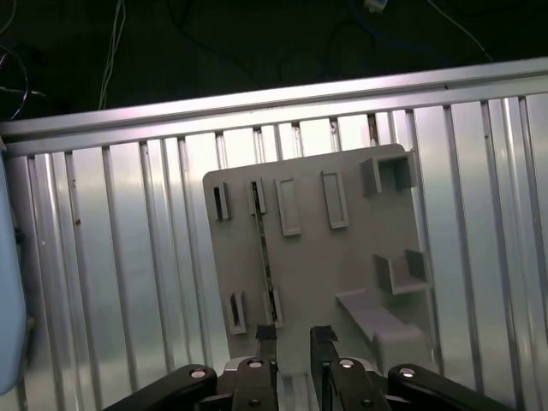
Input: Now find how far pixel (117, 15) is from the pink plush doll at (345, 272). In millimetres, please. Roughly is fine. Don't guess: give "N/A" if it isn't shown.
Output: N/A
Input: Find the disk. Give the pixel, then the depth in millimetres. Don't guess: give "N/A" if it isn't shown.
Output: N/A
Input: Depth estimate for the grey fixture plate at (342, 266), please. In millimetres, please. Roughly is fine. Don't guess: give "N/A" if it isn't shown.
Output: about 342 mm
